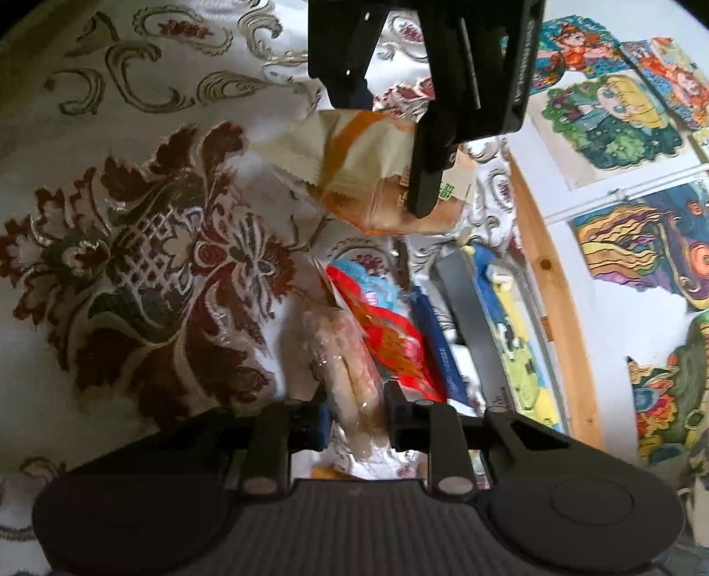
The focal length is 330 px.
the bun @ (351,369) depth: 119 millimetres
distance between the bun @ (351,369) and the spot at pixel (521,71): 126 millimetres
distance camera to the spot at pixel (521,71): 88 millimetres
